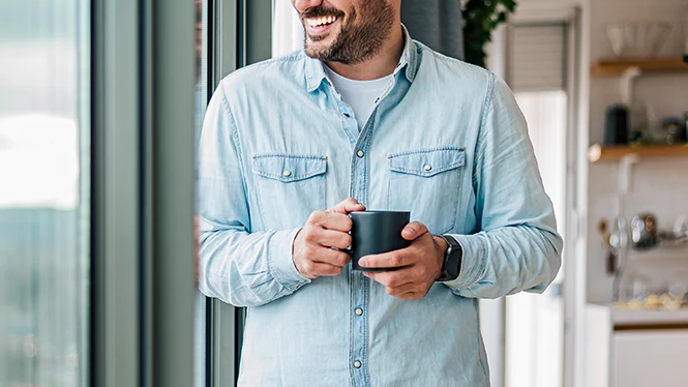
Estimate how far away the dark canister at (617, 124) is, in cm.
541.0
